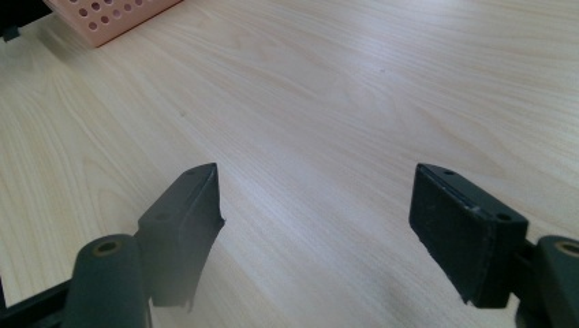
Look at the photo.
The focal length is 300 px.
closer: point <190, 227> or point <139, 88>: Point <190, 227>
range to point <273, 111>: 0.224 meters
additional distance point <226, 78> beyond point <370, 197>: 0.096 meters
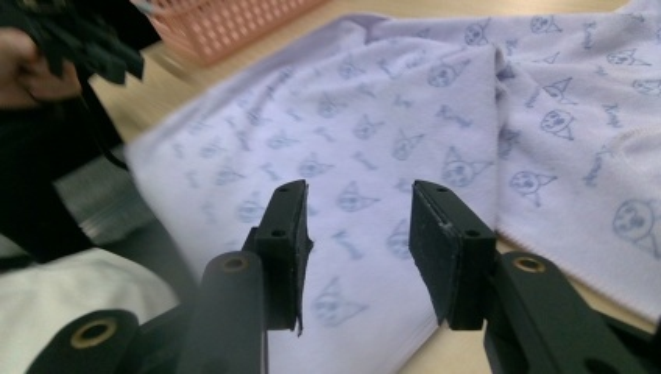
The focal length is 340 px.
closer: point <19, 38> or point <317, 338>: Point <317, 338>
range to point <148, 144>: 0.381 meters
